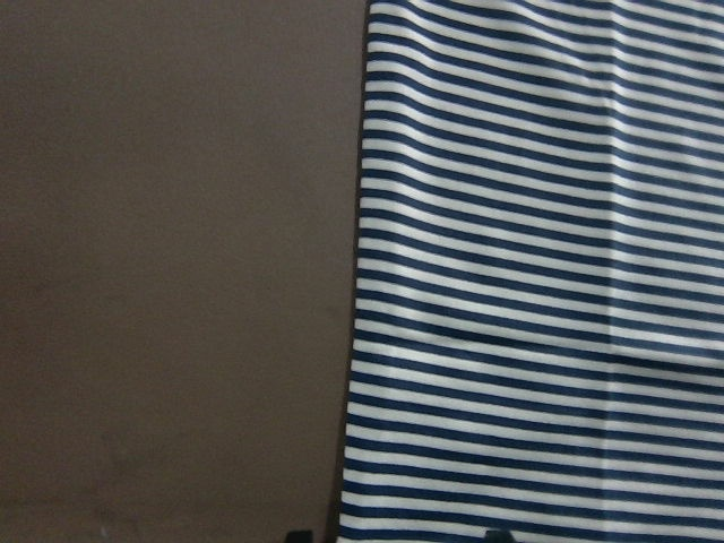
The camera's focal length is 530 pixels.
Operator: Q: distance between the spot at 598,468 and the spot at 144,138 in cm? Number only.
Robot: 17.6
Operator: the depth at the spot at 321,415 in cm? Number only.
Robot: 16.0
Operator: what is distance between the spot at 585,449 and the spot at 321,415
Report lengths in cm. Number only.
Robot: 8.6
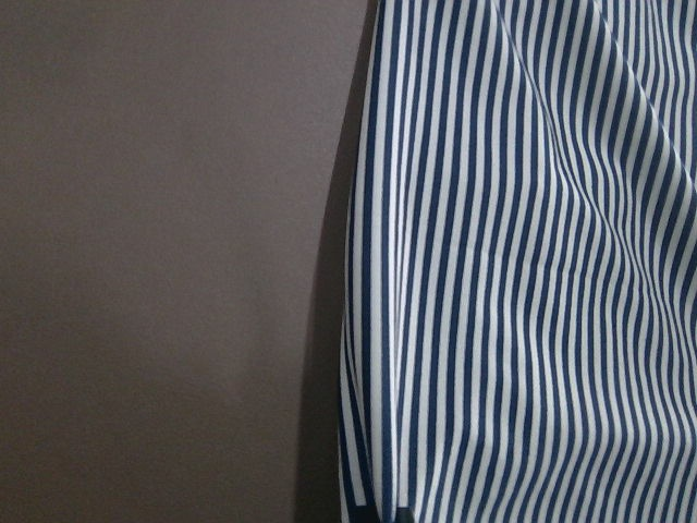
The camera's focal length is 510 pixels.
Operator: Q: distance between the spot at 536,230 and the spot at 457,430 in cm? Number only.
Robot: 8.7
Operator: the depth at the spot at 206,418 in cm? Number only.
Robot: 15.7
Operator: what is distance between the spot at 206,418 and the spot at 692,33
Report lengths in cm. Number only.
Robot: 29.9
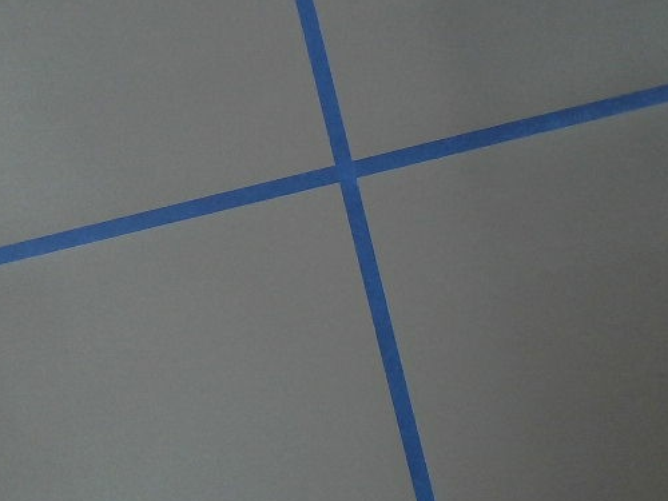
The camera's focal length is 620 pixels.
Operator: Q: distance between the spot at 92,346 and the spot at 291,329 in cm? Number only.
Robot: 11.8
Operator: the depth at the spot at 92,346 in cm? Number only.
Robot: 36.0
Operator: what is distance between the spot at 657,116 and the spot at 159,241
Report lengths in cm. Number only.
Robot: 29.4
